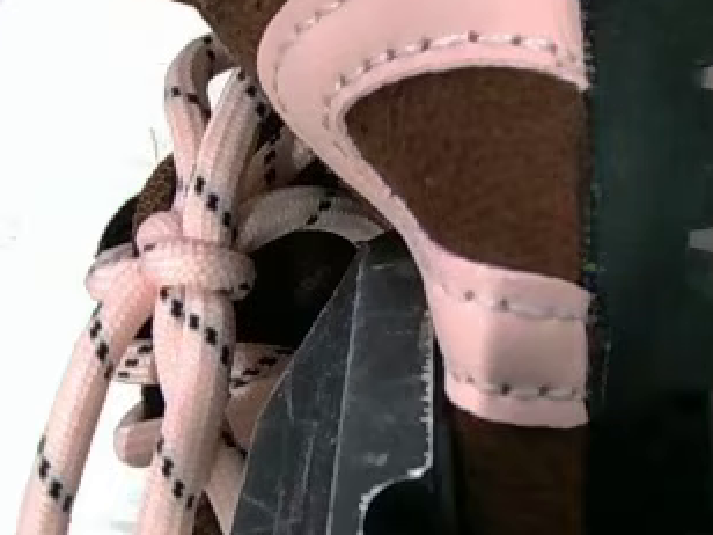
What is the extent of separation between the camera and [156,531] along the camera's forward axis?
79 millimetres

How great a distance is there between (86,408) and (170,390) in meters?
0.01

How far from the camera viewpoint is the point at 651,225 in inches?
2.35

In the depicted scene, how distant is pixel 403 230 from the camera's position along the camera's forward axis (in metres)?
0.07

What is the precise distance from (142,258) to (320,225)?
0.061 ft

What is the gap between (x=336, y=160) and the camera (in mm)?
68

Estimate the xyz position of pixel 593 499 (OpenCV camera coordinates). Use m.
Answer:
(0.017, 0.016, 0.064)

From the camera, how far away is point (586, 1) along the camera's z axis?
5.9 centimetres

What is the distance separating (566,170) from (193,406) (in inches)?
1.53

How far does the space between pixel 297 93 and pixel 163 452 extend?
0.03 meters

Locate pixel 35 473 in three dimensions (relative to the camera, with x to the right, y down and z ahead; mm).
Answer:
(-29, 19, 89)

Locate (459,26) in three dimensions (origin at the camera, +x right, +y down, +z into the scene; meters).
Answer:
(0.007, -0.016, 0.059)

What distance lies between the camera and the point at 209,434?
0.08 metres

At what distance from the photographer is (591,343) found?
0.06 meters

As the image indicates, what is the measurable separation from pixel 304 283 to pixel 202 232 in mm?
17

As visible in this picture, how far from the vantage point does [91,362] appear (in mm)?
86

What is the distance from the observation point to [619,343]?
6.1 centimetres
